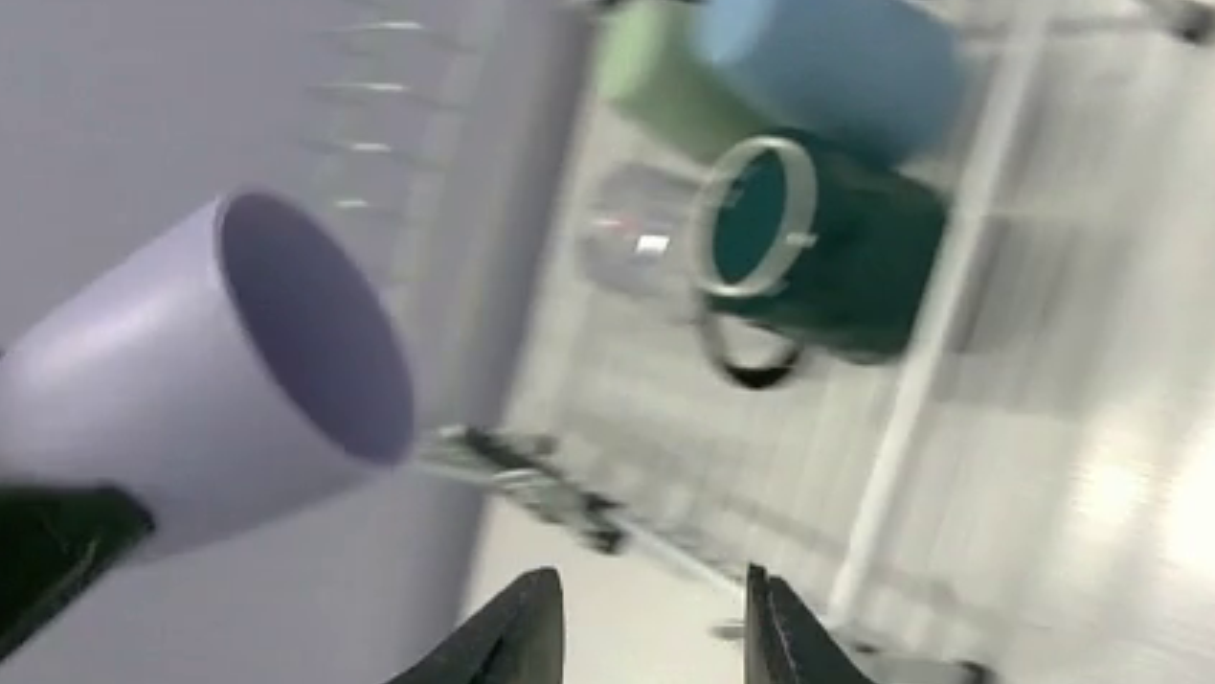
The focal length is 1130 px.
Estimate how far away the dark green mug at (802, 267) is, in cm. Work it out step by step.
Physical size ≈ 7.8 cm
Opposite edges: (778, 335), (844, 154)
Apparent size = √((844 - 778)² + (335 - 154)²) = 193 px
Depth = focal length × physical size / apparent size = 1130 × 7.8 / 193 = 45.7 cm
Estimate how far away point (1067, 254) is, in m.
0.504
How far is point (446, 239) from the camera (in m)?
0.840
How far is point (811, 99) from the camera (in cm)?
47.7
